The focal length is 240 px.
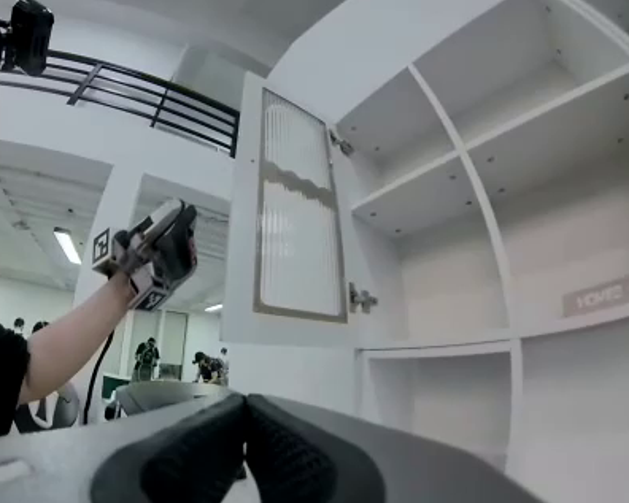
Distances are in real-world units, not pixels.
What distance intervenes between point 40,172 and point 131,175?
105.7 centimetres

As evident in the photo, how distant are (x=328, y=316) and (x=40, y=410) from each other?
759 mm

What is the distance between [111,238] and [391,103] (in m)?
0.775

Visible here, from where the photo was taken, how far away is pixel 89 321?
26.0 centimetres

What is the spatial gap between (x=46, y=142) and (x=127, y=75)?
1.277 m

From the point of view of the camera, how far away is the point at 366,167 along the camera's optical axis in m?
0.774

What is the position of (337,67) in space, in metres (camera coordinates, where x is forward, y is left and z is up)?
(1.243, -0.184, 1.040)

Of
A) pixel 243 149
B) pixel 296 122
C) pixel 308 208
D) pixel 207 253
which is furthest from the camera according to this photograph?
pixel 207 253

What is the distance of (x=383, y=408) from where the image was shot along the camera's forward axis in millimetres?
469

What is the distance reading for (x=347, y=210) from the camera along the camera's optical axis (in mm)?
597

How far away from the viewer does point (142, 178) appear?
1388 millimetres

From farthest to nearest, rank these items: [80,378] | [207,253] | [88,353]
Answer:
[207,253], [80,378], [88,353]

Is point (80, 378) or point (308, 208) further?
point (80, 378)

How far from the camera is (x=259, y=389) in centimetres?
104.9

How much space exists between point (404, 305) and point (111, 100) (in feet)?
8.662

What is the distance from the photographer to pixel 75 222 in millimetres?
1964

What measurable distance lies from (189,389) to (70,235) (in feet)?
8.333

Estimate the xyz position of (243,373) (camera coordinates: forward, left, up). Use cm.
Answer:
(119.4, 36.9, -68.7)

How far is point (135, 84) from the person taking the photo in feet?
5.534

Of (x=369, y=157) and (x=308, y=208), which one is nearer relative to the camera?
(x=308, y=208)

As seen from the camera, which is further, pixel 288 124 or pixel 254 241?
pixel 288 124

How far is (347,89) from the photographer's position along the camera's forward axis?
44.66 inches

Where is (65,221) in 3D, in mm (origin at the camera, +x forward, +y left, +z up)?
(1887, 2901, 466)
